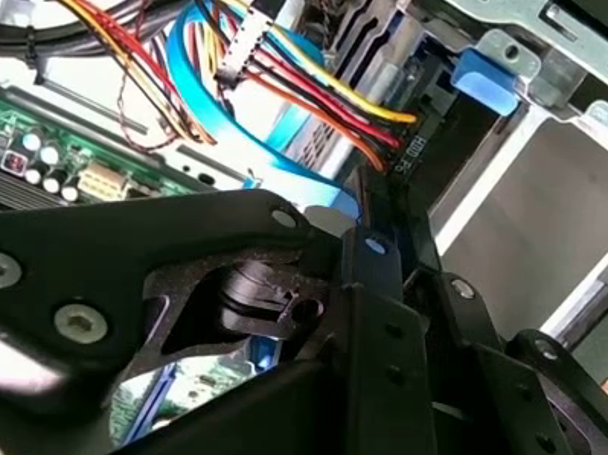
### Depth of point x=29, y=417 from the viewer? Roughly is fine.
3 in

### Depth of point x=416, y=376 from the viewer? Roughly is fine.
3 in

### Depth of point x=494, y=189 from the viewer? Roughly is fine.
11 in

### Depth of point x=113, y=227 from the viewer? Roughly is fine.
4 in

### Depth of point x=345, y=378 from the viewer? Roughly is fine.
3 in

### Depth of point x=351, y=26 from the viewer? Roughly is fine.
10 in

